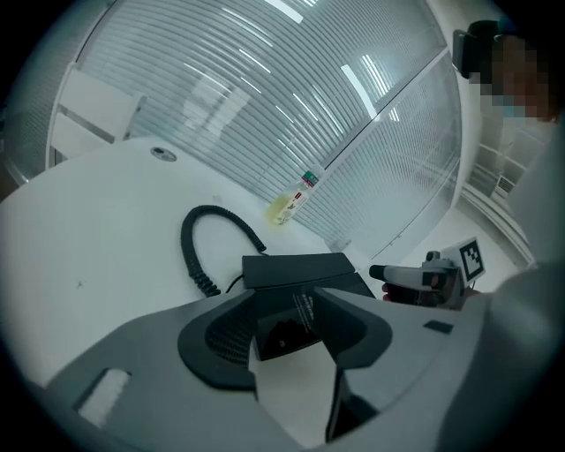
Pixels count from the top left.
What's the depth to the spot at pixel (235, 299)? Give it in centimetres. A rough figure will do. Approx. 7 cm
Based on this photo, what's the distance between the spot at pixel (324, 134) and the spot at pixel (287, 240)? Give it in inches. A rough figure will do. Approx. 16 in
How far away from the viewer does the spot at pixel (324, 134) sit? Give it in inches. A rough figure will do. Approx. 16 in
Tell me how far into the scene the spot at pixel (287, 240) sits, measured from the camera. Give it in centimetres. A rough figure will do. Approx. 38 cm
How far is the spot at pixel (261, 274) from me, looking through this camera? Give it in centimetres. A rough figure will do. Approx. 16 cm
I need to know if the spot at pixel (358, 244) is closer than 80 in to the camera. Yes
